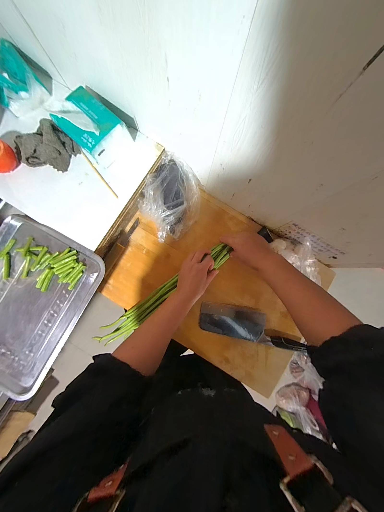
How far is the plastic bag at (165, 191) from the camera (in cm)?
44.5
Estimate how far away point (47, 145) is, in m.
0.359
